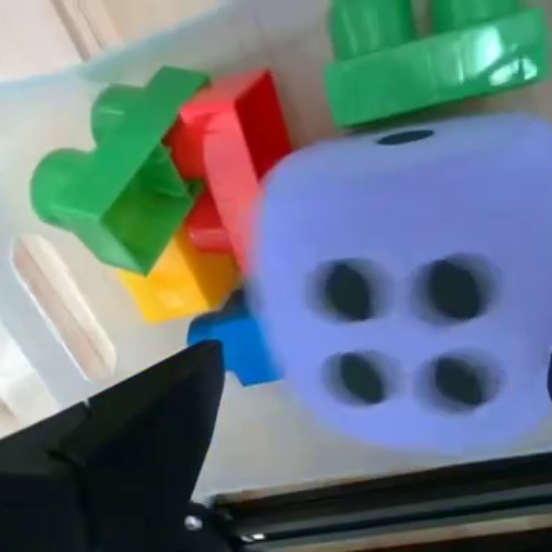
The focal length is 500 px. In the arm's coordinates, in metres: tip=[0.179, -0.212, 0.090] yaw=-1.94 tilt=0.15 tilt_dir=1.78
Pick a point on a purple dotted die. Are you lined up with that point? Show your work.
Purple dotted die: at (413, 239)
Spot straight below the gripper: (392, 327)
Error right in the picture ≈ 0.003 m
Error up in the picture ≈ 0.023 m
Picture right, in the arm's axes = (cos(yaw), sin(yaw)) = (cos(-1.94), sin(-1.94)) = (-0.361, -0.933)
Picture up, in the arm's axes = (-sin(yaw), cos(yaw)) = (0.933, -0.361)
Move = error right · picture right + error up · picture up = 0.003 · (-0.361, -0.933) + 0.023 · (0.933, -0.361) = (0.020, -0.011) m
Target = tip + move = (0.179, -0.212) + (0.020, -0.011) = (0.199, -0.223) m
Length of the move = √(0.020² + (-0.011)²) = 0.023 m
Lined up (within 0.02 m)? 0.023 ≥ 0.02, so no
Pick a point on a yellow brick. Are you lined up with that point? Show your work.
Yellow brick: at (189, 284)
Spot straight below the gripper: (392, 327)
Error right in the picture ≈ -0.069 m
Error up in the picture ≈ -0.011 m (as if seen from straight overhead; perspective puts the point's pixel above the landing spot)
Picture right, in the arm's axes = (cos(yaw), sin(yaw)) = (cos(-1.94), sin(-1.94)) = (-0.361, -0.933)
Picture up, in the arm's axes = (-sin(yaw), cos(yaw)) = (0.933, -0.361)
Move = error right · picture right + error up · picture up = -0.069 · (-0.361, -0.933) + (-0.011) · (0.933, -0.361) = (0.015, 0.068) m
Target = tip + move = (0.179, -0.212) + (0.015, 0.068) = (0.194, -0.144) m
Length of the move = √(0.015² + 0.068²) = 0.070 m
Lined up (within 0.02 m)? 0.070 ≥ 0.02, so no
